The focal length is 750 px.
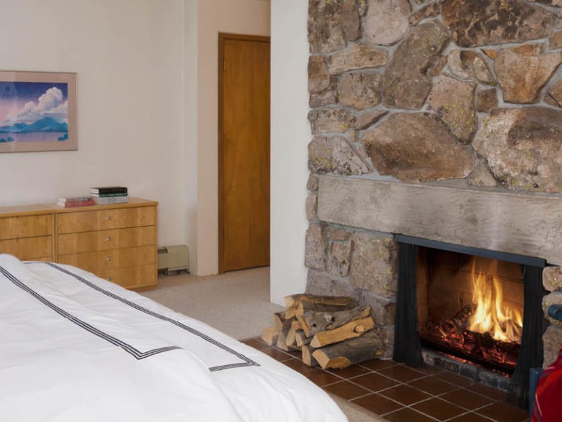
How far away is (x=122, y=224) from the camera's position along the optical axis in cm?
561

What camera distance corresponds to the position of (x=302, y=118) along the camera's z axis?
4850 mm

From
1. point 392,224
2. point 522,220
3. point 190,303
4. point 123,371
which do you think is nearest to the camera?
point 123,371

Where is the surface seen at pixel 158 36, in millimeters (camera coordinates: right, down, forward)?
(-1011, -1421, 6129)

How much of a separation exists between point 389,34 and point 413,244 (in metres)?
1.15

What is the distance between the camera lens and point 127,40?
5959 mm

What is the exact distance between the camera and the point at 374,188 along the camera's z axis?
4274 mm

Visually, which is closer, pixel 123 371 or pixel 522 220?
pixel 123 371

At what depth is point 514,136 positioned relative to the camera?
139 inches

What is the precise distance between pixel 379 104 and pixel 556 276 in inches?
56.0

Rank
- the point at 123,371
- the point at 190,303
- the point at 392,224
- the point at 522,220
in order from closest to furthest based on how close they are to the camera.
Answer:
the point at 123,371 < the point at 522,220 < the point at 392,224 < the point at 190,303

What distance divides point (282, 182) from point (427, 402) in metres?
1.97

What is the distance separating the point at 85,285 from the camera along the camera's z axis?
8.46 ft

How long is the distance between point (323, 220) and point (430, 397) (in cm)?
143

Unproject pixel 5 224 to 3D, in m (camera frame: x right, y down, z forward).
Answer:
(-1.90, 0.09, 5.05)

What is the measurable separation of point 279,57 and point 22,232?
84.3 inches

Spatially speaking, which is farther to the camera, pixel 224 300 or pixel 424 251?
pixel 224 300

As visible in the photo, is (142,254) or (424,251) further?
(142,254)

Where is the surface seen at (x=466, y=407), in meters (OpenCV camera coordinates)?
(0.85, 0.91, 3.49)

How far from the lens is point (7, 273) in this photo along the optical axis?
8.60 feet

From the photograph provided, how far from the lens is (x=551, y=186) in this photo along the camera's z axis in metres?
3.40

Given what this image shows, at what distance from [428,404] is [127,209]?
2946mm

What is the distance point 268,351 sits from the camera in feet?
14.1
